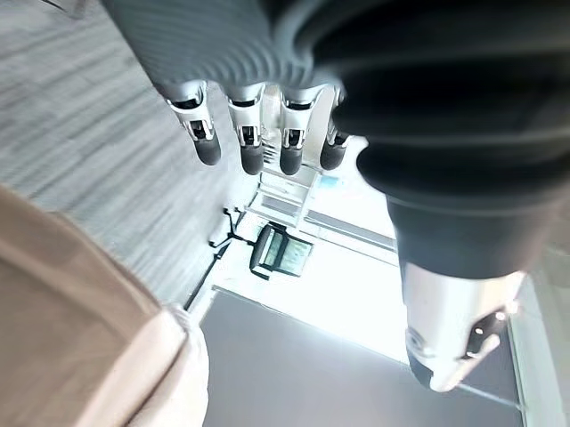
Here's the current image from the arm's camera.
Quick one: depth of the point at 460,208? roughly 2.5 inches
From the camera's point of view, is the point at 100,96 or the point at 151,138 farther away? the point at 151,138
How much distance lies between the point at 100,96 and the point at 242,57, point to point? roughly 40.0 inches
